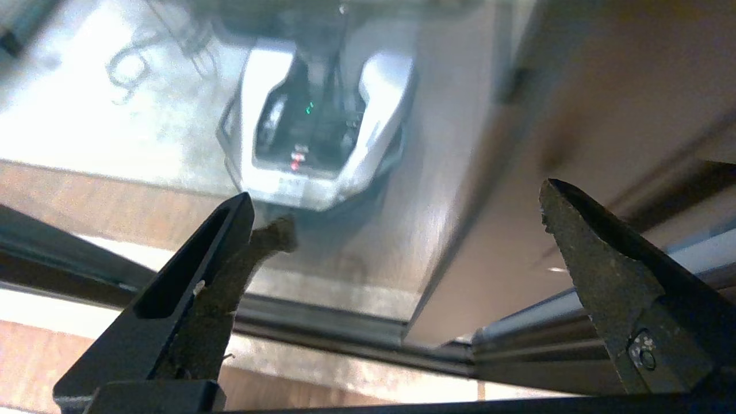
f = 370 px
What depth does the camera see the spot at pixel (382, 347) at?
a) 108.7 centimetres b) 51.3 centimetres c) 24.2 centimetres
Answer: a
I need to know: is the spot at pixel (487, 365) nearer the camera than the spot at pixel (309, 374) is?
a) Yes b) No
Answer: a
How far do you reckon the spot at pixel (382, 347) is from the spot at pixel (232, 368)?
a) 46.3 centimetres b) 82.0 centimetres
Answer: a
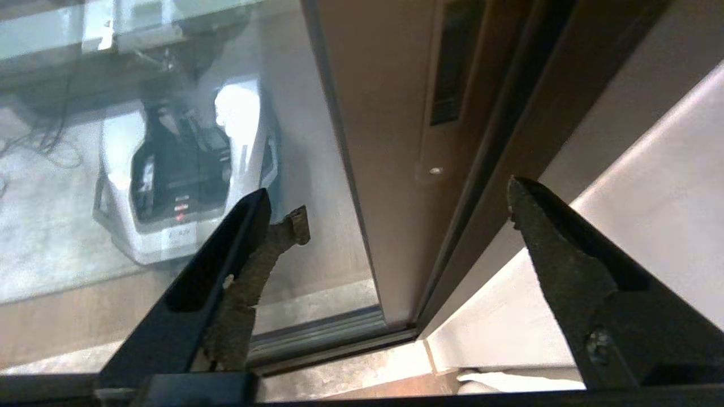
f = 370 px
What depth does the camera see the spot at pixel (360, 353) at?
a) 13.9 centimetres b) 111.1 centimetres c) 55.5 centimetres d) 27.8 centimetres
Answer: b
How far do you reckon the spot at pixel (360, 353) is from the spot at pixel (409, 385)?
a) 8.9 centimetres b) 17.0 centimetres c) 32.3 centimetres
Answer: b
